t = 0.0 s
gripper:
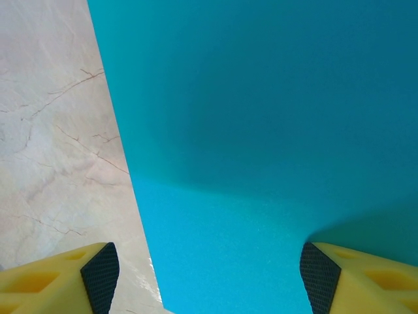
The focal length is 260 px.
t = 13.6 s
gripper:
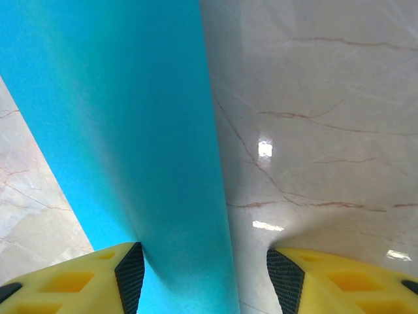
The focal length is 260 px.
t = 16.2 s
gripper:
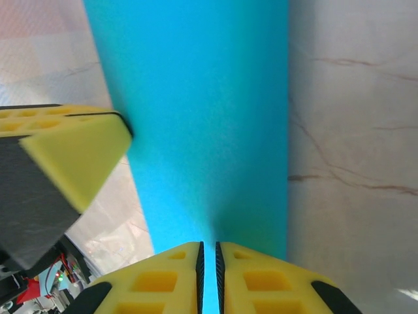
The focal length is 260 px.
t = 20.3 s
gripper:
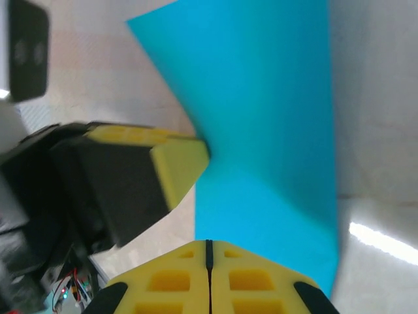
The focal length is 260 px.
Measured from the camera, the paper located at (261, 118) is 4.9 inches away.
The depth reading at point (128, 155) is 4.7 inches.
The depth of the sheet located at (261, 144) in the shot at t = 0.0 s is 3.3 inches.
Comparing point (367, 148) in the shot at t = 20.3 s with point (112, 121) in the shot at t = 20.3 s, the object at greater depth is point (112, 121) in the shot at t = 20.3 s.
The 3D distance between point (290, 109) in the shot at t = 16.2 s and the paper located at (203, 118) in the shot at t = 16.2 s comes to 1.2 inches.
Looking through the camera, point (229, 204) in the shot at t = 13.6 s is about 3.3 inches away.
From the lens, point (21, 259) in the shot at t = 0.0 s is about 10.3 inches away.
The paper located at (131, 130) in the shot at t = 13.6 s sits 2.9 inches from the camera.
